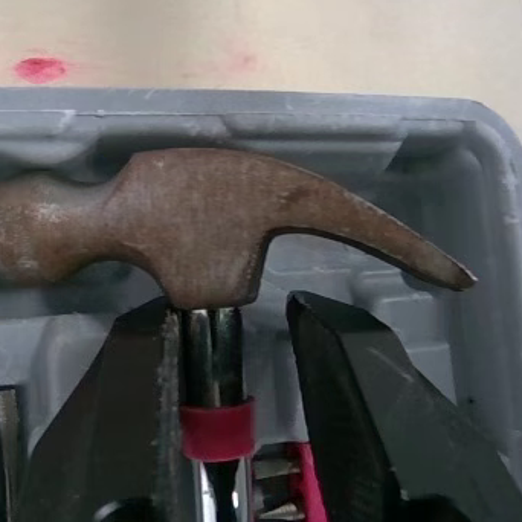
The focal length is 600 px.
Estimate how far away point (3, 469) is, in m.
0.094
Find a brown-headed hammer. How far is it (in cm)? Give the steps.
Pixel: (209, 217)
Opposite edges: (228, 150), (228, 306)
Apparent size = 306 - 150 = 156 px
True size ≈ 2.4 cm
Distance from the camera = focal length · true size / apparent size = 600 · 2.4 / 156 = 9.2 cm
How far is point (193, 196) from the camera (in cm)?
9.2
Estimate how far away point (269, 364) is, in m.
0.105
